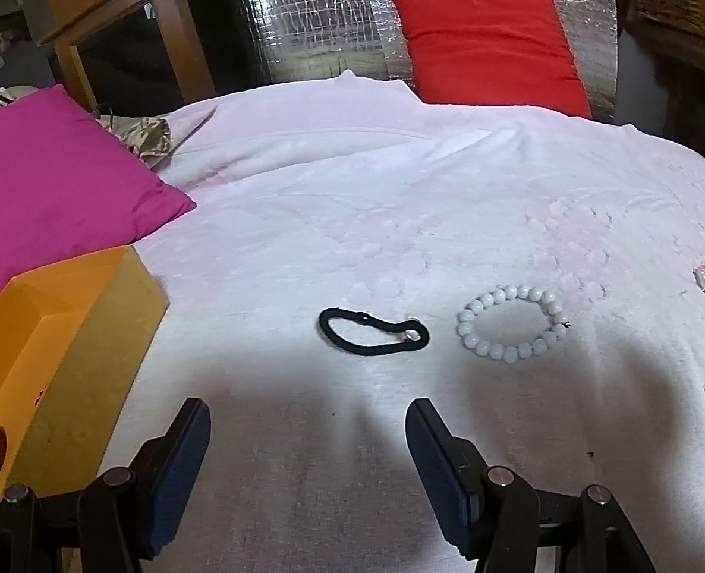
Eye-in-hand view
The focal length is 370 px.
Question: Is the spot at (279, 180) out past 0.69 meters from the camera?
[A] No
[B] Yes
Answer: A

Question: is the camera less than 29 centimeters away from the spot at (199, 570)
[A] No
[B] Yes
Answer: B

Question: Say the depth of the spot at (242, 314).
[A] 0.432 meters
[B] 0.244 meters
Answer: B

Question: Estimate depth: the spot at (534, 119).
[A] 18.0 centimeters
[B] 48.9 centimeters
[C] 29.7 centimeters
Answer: B

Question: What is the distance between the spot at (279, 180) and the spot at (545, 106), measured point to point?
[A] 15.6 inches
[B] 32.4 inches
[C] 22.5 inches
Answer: C

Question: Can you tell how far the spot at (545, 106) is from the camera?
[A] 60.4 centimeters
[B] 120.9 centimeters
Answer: A

